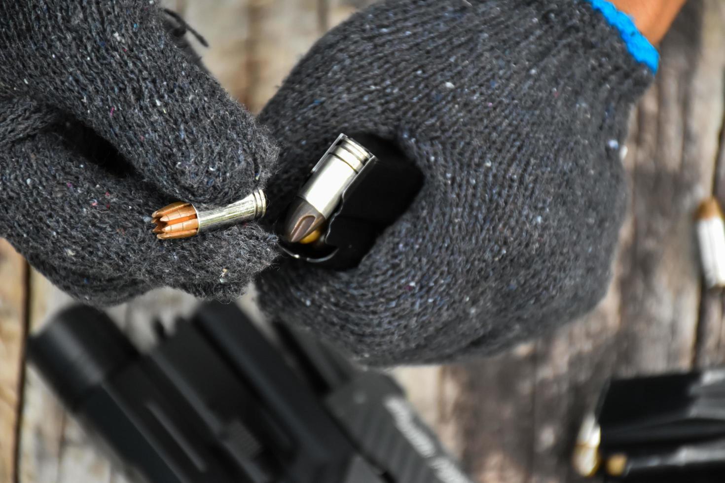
For the copper bullet tip at x=175, y=221, the width is 0.3 in.
distance from the copper bullet tip at x=175, y=221 to the nickel plated casing at x=207, y=217 is roughly 0.3 in
The longest measurement of the nickel plated casing at x=207, y=217 is around 1.1 in.
